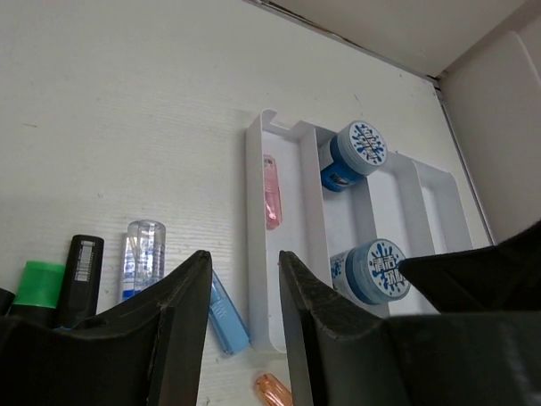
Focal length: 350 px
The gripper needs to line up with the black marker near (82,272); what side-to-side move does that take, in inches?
Left 5.1 inches.
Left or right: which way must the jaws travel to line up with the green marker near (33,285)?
Left.
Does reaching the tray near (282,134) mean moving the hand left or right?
Right.
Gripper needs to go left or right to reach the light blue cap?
Left.
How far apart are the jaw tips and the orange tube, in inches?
8.7 inches.
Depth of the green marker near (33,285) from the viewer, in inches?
9.7 inches.
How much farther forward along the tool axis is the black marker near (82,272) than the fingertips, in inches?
2.2 inches.
